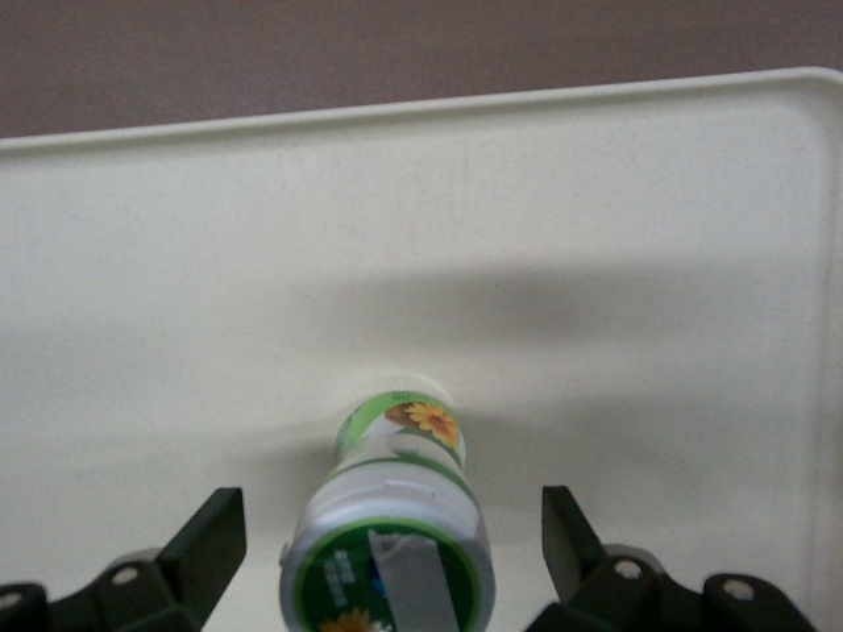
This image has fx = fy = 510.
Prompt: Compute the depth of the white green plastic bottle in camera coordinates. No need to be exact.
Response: The depth is 12 centimetres.

